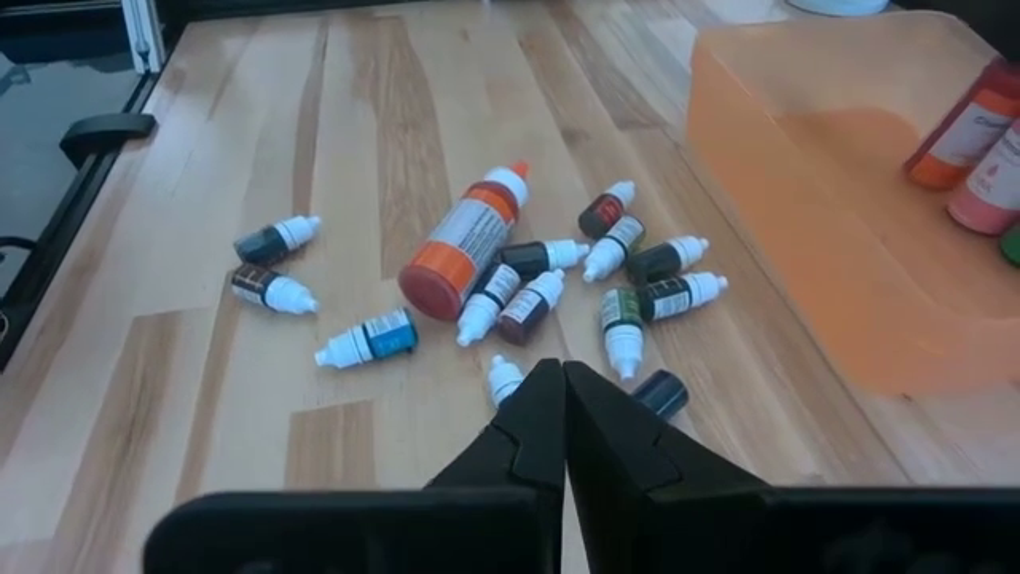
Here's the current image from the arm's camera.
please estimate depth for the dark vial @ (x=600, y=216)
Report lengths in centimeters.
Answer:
29.6 centimeters.
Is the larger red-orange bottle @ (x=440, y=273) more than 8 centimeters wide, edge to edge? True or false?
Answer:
False.
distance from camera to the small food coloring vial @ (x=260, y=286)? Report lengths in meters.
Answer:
0.264 meters.
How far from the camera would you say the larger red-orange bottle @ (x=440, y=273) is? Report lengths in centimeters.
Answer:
25.0 centimeters.
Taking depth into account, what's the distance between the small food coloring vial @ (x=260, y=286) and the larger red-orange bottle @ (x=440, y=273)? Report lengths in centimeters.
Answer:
9.6 centimeters.
